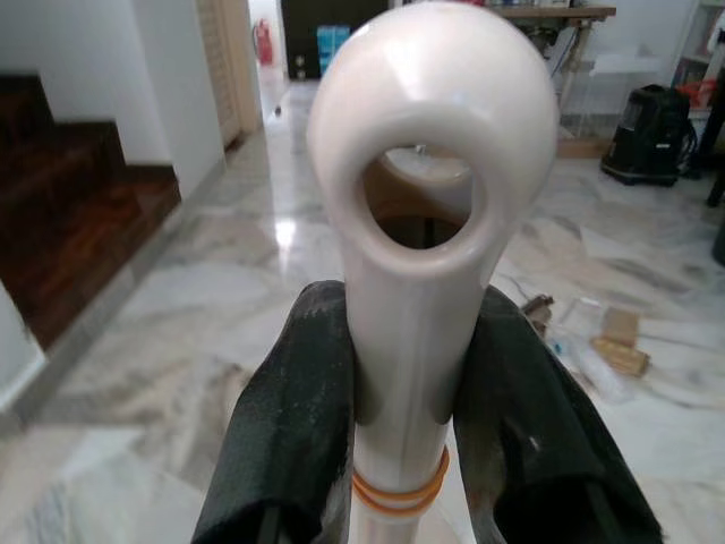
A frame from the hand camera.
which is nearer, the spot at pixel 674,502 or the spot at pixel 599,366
The spot at pixel 674,502.
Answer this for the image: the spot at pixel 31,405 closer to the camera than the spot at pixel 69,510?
No.
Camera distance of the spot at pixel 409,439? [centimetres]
8.9 cm.
